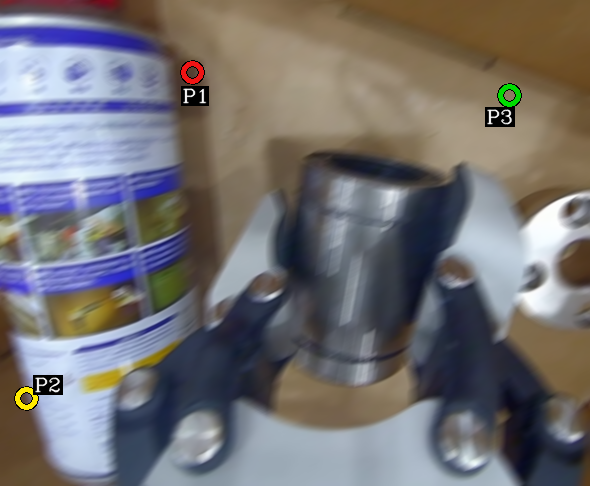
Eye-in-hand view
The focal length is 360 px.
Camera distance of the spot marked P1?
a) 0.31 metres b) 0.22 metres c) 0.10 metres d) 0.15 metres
d
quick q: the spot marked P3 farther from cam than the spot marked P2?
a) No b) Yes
a
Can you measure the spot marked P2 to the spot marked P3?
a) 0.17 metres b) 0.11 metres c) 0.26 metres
c
